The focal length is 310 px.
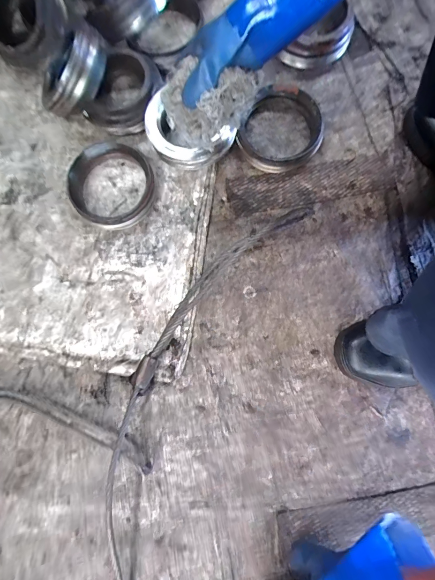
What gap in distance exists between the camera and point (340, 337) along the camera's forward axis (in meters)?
0.51

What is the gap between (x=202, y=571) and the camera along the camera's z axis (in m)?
0.47

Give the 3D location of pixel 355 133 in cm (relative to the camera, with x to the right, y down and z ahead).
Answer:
(25.3, -28.6, 57.2)

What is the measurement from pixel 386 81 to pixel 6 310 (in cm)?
81.2

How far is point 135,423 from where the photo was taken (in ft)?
1.67

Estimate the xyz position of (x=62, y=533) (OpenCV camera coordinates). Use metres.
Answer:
(-0.242, 0.379, 0.486)

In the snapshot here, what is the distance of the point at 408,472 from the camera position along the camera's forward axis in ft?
1.61

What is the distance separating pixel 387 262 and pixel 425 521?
406mm

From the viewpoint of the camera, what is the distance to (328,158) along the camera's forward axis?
0.57m

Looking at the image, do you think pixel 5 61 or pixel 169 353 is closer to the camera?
pixel 169 353

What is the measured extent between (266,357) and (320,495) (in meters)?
0.22

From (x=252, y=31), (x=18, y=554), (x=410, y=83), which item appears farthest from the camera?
(x=410, y=83)

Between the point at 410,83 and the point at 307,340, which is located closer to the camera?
the point at 307,340

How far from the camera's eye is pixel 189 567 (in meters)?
0.47

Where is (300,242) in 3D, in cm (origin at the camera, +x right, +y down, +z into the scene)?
(14.7, -8.3, 55.3)

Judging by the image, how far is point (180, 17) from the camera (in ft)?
2.04

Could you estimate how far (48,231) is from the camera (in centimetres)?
57.3

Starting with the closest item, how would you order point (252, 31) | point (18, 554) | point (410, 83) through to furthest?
point (252, 31), point (18, 554), point (410, 83)

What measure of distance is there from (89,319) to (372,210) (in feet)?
1.75

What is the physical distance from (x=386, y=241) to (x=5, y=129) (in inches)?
29.66

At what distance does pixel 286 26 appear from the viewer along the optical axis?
13.72 inches

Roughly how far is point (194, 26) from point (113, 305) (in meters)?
0.58

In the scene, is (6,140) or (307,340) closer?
(307,340)
